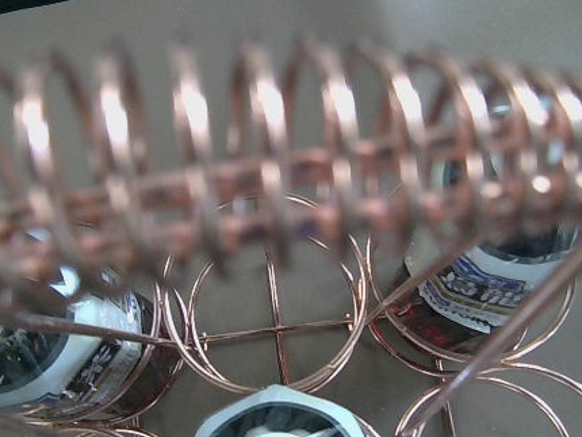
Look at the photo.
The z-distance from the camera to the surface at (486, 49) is 43 cm.
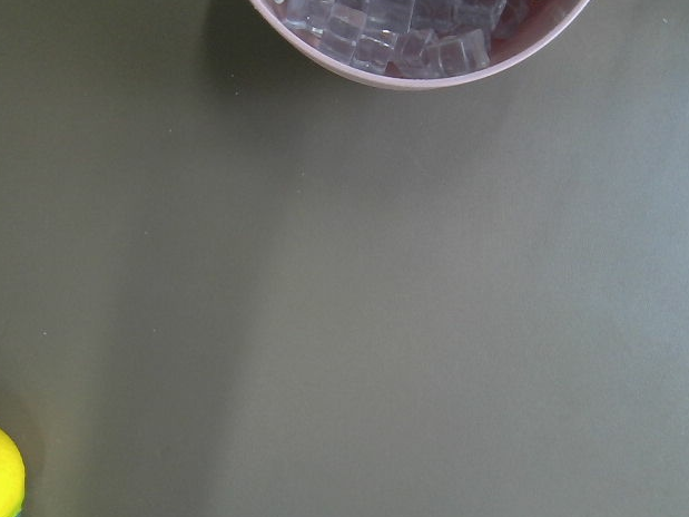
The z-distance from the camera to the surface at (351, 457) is 35 cm.
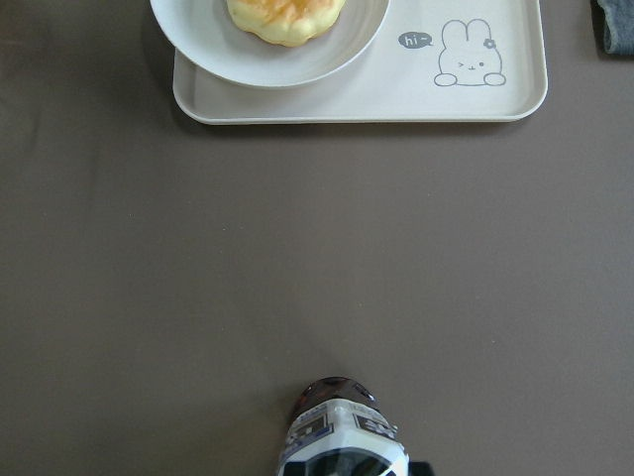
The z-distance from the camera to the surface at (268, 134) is 38 cm.
